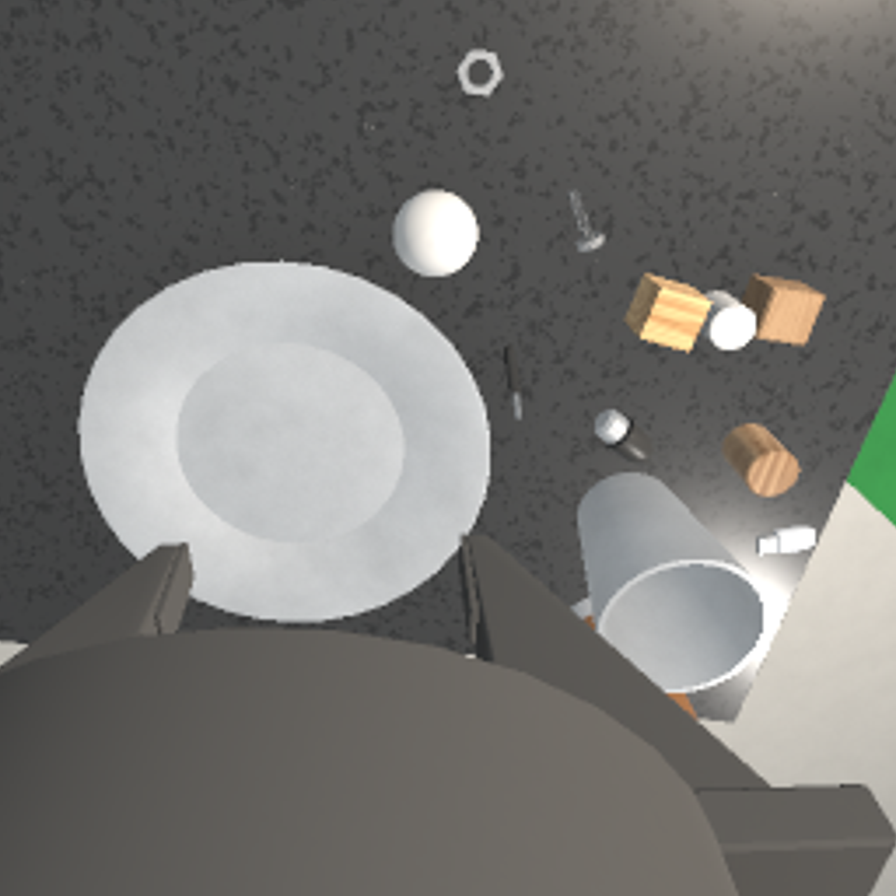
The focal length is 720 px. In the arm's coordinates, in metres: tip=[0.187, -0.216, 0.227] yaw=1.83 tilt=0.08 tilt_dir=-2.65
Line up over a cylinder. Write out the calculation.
Cylinder: pixel (729, 323)
Where the gripper would land: (377, 216)
Gap right in the picture ≈ 0.184 m
Gap up in the picture ≈ -0.054 m
Picture right, in the arm's axes = (cos(yaw), sin(yaw)) = (cos(1.83), sin(1.83)) = (-0.256, 0.967)
Picture up, in the arm's axes = (-sin(yaw), cos(yaw)) = (-0.967, -0.256)
Move = gap right * picture right + gap up * picture up = 0.184 * (-0.256, 0.967) + (-0.054) * (-0.967, -0.256) = (0.005, 0.192) m
Goal = tip + move = (0.187, -0.216) + (0.005, 0.192) = (0.192, -0.024) m
Distance to move = sqrt(0.005^2 + 0.192^2) = 0.192 m
Lined up to begin with (within 0.02 m)? 0.192 >= 0.02, so no
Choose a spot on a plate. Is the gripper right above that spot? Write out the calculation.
Plate: pixel (285, 439)
Where the gripper would land: (377, 216)
Gap right in the picture ≈ -0.058 m
Gap up in the picture ≈ -0.130 m
Picture right, in the arm's axes = (cos(yaw), sin(yaw)) = (cos(1.83), sin(1.83)) = (-0.256, 0.967)
Picture up, in the arm's axes = (-sin(yaw), cos(yaw)) = (-0.967, -0.256)
Move = gap right * picture right + gap up * picture up = -0.058 * (-0.256, 0.967) + (-0.130) * (-0.967, -0.256) = (0.141, -0.023) m
Goal = tip + move = (0.187, -0.216) + (0.141, -0.023) = (0.328, -0.239) m
Distance to move = sqrt(0.141^2 + (-0.023)^2) = 0.143 m
Lined up (within 0.02 m)? 0.143 >= 0.02, so no
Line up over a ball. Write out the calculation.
Ball: pixel (435, 232)
Where the gripper would land: (377, 216)
Gap right in the picture ≈ 0.029 m
Gap up in the picture ≈ 0.000 m
Picture right, in the arm's axes = (cos(yaw), sin(yaw)) = (cos(1.83), sin(1.83)) = (-0.256, 0.967)
Picture up, in the arm's axes = (-sin(yaw), cos(yaw)) = (-0.967, -0.256)
Move = gap right * picture right + gap up * picture up = 0.029 * (-0.256, 0.967) + 0.000 * (-0.967, -0.256) = (-0.007, 0.028) m
Goal = tip + move = (0.187, -0.216) + (-0.007, 0.028) = (0.180, -0.188) m
Distance to move = sqrt((-0.007)^2 + 0.028^2) = 0.029 m
Lined up to begin with (within 0.02 m)? 0.029 >= 0.02, so no
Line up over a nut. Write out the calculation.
Nut: pixel (491, 64)
Where the gripper would land: (377, 216)
Gap right in the picture ≈ 0.058 m
Gap up in the picture ≈ 0.073 m
Picture right, in the arm's axes = (cos(yaw), sin(yaw)) = (cos(1.83), sin(1.83)) = (-0.256, 0.967)
Picture up, in the arm's axes = (-sin(yaw), cos(yaw)) = (-0.967, -0.256)
Move = gap right * picture right + gap up * picture up = 0.058 * (-0.256, 0.967) + 0.073 * (-0.967, -0.256) = (-0.085, 0.037) m
Goal = tip + move = (0.187, -0.216) + (-0.085, 0.037) = (0.102, -0.179) m
Distance to move = sqrt((-0.085)^2 + 0.037^2) = 0.093 m
Lined up to begin with (within 0.02 m)? 0.093 >= 0.02, so no
